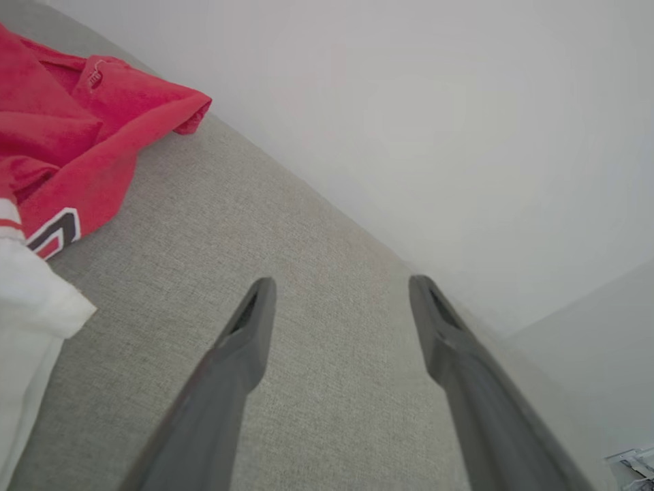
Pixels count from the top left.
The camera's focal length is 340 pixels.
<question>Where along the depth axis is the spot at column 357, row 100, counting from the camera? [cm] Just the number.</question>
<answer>50.0</answer>
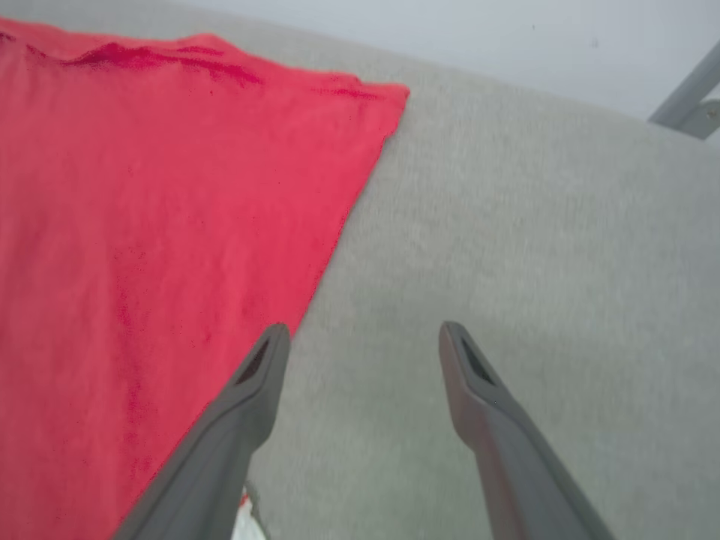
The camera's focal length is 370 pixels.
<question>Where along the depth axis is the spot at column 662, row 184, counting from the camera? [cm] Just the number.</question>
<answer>27.8</answer>
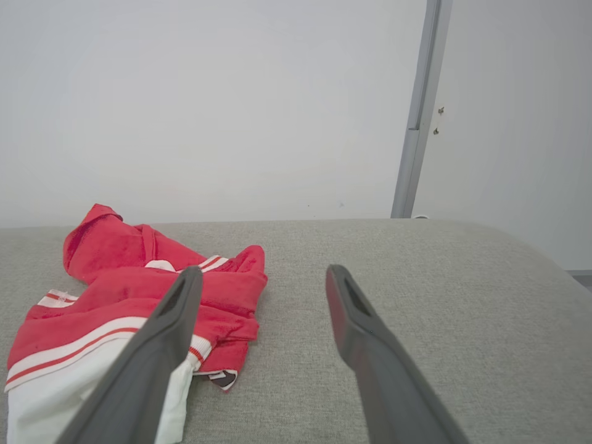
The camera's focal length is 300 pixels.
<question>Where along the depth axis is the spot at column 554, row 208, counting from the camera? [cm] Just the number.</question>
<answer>72.6</answer>
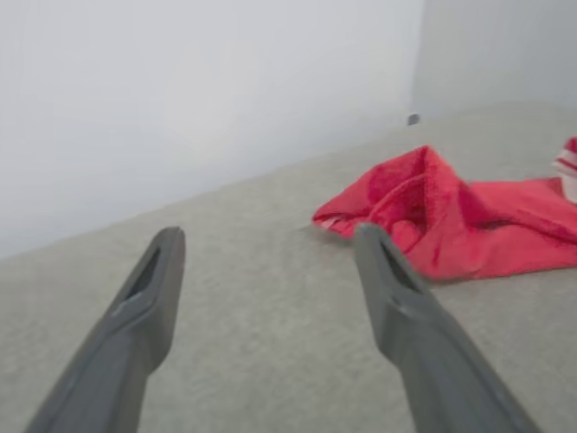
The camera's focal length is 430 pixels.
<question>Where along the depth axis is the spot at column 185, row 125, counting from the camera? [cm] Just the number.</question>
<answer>49.2</answer>
